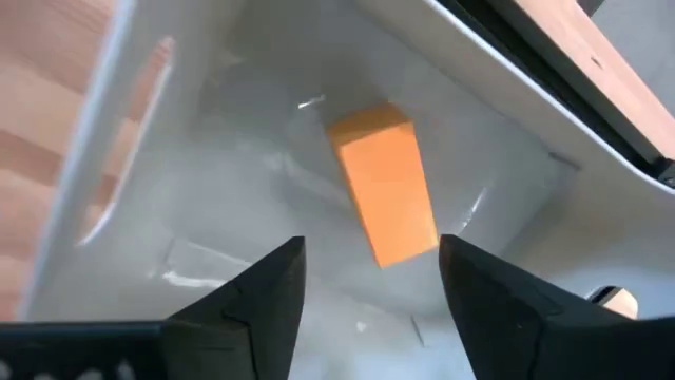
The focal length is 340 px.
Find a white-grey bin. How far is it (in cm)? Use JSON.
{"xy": [280, 64], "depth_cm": 13.7}
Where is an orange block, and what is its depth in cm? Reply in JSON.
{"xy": [373, 140], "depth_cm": 12.7}
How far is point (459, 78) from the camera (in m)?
0.145
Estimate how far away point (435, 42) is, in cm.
11.7
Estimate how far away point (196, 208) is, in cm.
16.5
